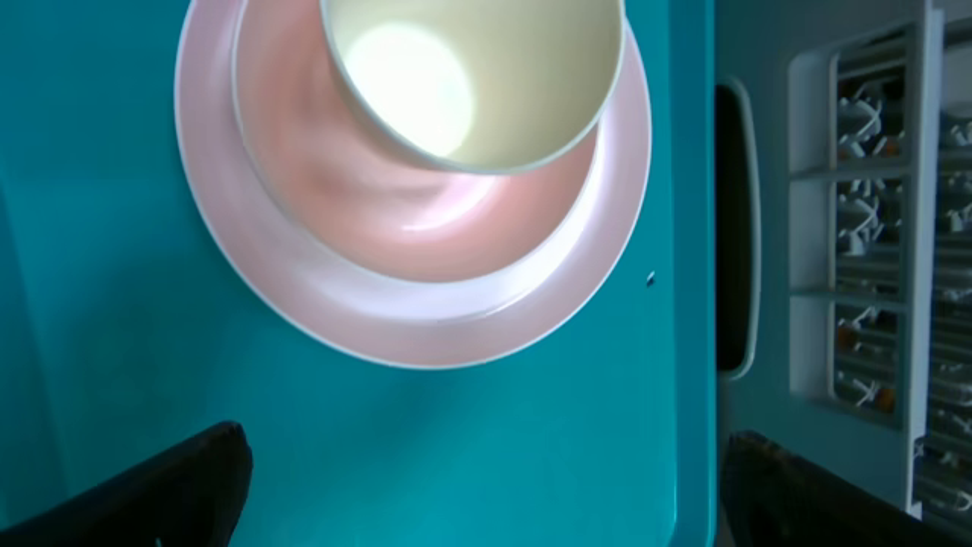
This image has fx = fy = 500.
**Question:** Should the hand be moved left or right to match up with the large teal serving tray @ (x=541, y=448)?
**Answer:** right

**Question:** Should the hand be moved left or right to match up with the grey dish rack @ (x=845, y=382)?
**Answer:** right

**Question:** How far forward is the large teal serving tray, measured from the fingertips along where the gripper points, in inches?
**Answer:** 4.4

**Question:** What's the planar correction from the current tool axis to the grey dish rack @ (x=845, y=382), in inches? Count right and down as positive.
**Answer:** 6.4, 2.7

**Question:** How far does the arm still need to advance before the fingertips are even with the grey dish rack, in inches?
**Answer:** 4.2

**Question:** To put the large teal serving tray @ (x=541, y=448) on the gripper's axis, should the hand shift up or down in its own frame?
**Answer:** down

